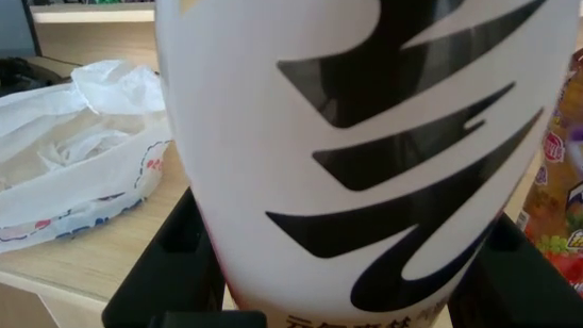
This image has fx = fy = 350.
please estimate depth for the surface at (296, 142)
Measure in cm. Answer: 5.1 cm from the camera.
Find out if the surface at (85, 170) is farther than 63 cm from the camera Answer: Nope.
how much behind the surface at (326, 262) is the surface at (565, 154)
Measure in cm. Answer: The surface at (565, 154) is farther by 13.5 cm.
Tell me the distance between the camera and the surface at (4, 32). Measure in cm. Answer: Around 66.6 cm.
